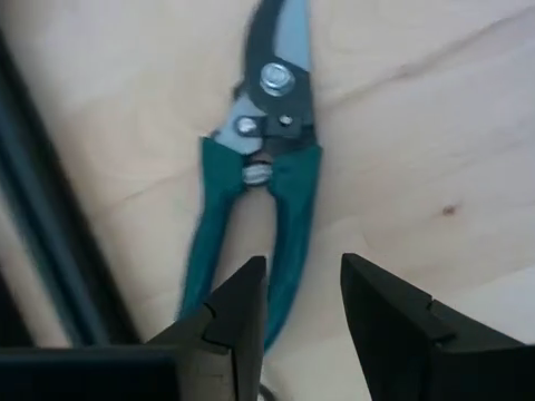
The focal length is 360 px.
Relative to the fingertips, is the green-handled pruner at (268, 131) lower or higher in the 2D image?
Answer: Higher.
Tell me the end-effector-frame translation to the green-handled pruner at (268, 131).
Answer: Left by 10 mm, up by 33 mm and forward by 47 mm.
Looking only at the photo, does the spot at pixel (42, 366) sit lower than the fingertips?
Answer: Yes.
